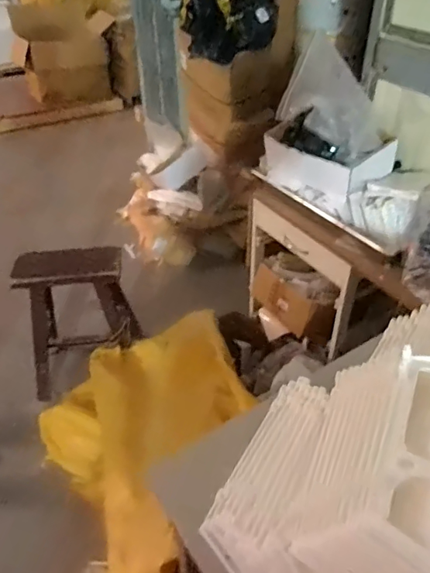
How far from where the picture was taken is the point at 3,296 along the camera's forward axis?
6.571 ft

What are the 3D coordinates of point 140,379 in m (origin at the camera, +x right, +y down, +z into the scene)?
(-0.227, 0.284, 1.446)

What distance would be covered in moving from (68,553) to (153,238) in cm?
131.1

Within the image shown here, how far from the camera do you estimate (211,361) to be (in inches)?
51.65

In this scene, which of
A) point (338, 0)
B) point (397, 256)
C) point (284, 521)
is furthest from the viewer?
point (338, 0)

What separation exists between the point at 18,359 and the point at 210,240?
1021mm

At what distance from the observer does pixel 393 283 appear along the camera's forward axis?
1093mm

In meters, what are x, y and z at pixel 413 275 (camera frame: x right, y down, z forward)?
(0.438, -0.024, 1.033)

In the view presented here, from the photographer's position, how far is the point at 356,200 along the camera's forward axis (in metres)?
1.135

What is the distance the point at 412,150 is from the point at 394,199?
250 millimetres

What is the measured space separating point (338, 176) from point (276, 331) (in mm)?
622

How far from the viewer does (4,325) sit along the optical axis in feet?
6.351

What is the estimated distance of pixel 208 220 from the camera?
2.262 metres

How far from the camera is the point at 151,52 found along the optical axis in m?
2.450

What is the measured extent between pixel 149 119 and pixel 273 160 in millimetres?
1586

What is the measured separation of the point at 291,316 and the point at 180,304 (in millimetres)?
1142

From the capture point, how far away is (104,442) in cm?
131.9

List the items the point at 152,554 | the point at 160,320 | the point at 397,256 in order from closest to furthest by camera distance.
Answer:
the point at 152,554
the point at 397,256
the point at 160,320

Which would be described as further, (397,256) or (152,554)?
(397,256)

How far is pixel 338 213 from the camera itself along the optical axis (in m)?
1.182

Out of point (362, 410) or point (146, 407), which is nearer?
point (362, 410)

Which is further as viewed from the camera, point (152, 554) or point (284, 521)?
point (152, 554)

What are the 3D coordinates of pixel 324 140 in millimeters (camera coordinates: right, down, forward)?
(289, -386, 1240)
